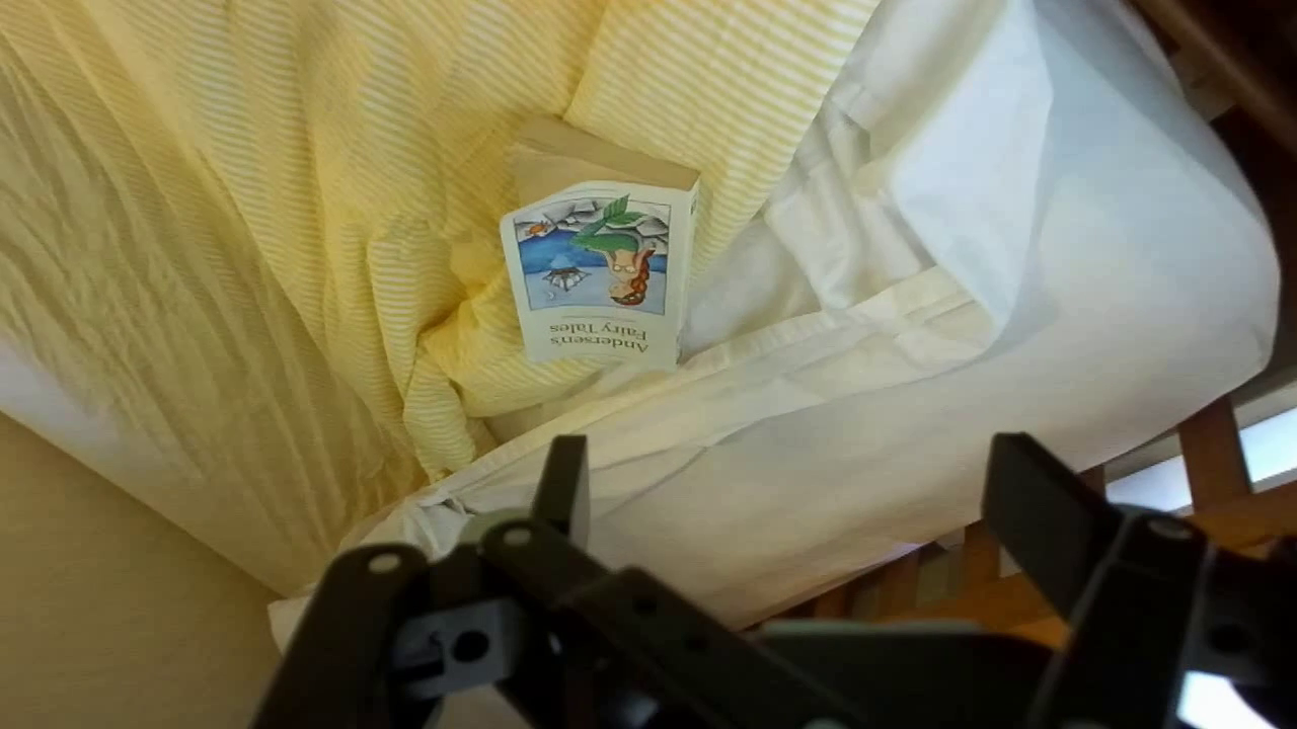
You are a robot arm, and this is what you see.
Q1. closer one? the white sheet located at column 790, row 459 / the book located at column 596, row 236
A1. the book

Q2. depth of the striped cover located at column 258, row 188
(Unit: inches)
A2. 25.6 inches

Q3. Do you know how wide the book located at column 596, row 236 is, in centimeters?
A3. 12.9 centimeters

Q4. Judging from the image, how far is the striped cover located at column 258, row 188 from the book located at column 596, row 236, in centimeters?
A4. 34.3 centimeters

